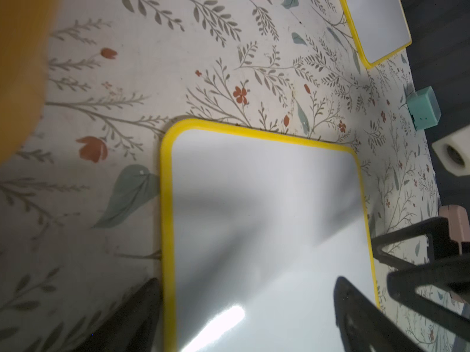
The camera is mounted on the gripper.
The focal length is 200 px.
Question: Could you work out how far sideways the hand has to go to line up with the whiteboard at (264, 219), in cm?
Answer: Should be 1.3 cm to the right.

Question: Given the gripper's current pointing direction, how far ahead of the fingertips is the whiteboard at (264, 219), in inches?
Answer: Estimated 2.0 in.

